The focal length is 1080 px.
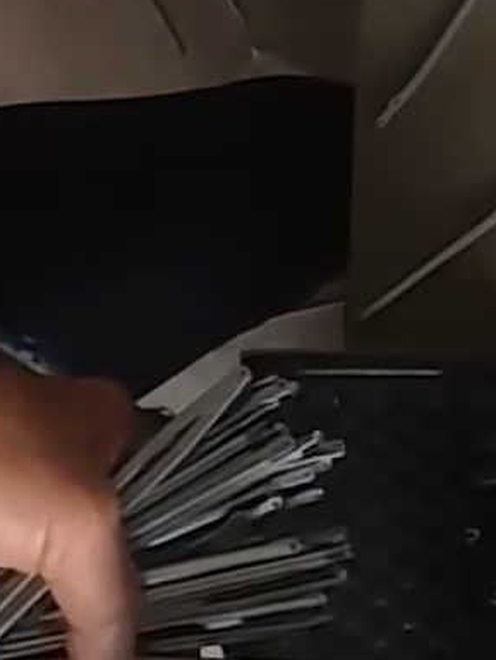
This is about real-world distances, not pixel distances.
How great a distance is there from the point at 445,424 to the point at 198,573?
98mm

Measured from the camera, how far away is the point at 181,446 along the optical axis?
0.318 m

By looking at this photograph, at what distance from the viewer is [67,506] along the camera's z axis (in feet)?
0.933

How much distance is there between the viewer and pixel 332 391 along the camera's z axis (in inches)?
14.26

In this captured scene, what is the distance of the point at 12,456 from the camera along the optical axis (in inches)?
11.08

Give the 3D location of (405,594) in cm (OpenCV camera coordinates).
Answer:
(4.8, 8.0, 35.6)

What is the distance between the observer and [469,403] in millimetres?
367

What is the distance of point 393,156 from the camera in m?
0.458

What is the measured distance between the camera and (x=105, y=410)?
0.323m

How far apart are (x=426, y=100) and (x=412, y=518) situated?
0.612 feet

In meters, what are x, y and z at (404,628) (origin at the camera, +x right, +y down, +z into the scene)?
(0.047, 0.090, 0.355)

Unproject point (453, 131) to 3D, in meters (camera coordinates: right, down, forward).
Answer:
(0.088, -0.085, 0.458)

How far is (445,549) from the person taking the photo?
1.184 ft

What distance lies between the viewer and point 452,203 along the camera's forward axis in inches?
17.90

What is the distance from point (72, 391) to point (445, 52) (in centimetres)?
23.9

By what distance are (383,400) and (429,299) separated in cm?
10.1
